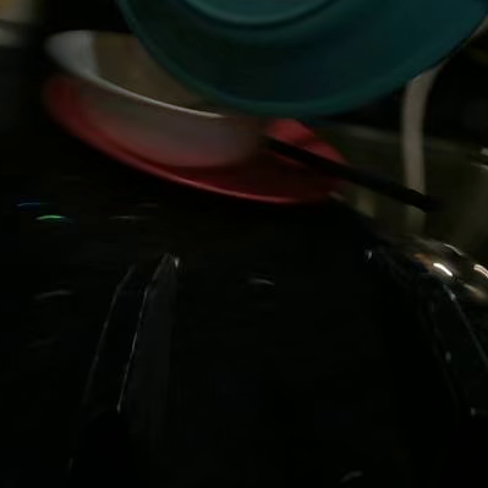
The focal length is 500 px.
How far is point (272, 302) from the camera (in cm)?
22.9
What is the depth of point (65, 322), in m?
0.179
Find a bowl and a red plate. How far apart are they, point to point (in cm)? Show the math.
Bowl: at (155, 118), depth ≈ 26.6 cm
Red plate: at (297, 185), depth ≈ 33.3 cm
Offset in the image plane ≈ 9.0 cm
Depth offset = 33.3 - 26.6 = 6.7 cm
Total distance = sqrt(offset in the image plane^2 + depth offset^2) = sqrt(9.0^2 + 6.7^2) = 11.2 cm
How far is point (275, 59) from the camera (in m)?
0.207
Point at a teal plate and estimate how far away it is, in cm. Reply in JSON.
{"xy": [283, 7], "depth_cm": 19.3}
